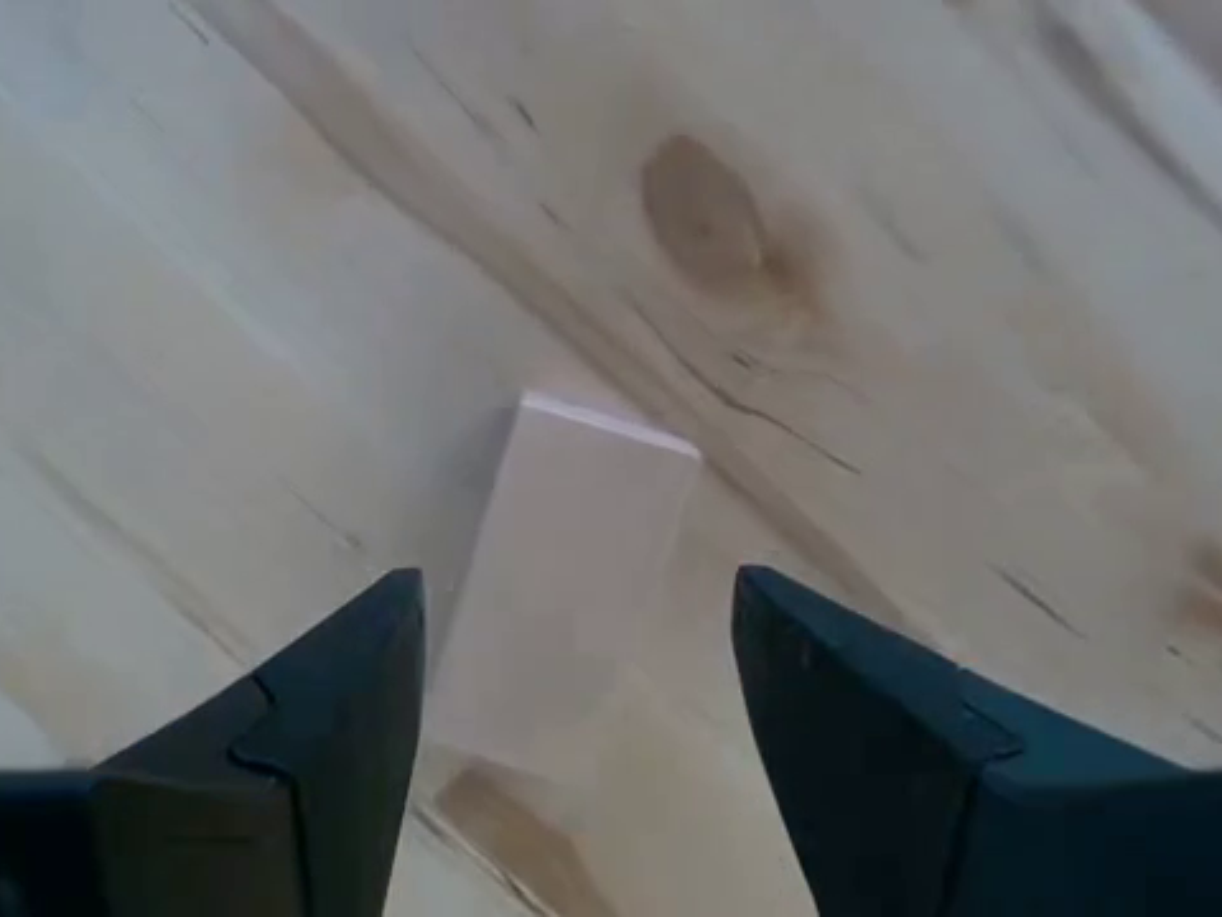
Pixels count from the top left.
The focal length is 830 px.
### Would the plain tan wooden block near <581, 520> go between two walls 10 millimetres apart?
no

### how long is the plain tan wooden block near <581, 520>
60 millimetres

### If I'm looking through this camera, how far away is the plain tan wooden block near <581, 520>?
132 millimetres

